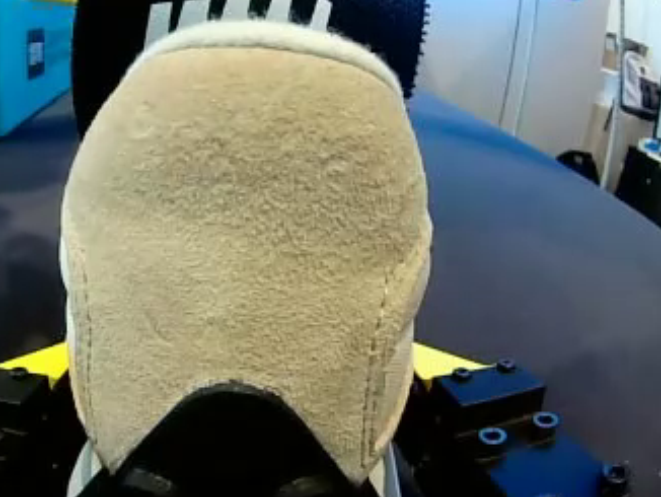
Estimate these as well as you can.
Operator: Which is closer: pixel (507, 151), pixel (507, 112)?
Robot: Measured from the camera, the closer of pixel (507, 151) and pixel (507, 112) is pixel (507, 151).
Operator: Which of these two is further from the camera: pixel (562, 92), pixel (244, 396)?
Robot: As for pixel (562, 92) and pixel (244, 396), the farther away is pixel (562, 92).
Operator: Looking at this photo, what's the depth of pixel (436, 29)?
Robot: Pixel (436, 29) sits 206 centimeters from the camera.
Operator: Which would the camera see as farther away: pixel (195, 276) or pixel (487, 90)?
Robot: From the camera's viewpoint, the farther of pixel (195, 276) and pixel (487, 90) is pixel (487, 90).
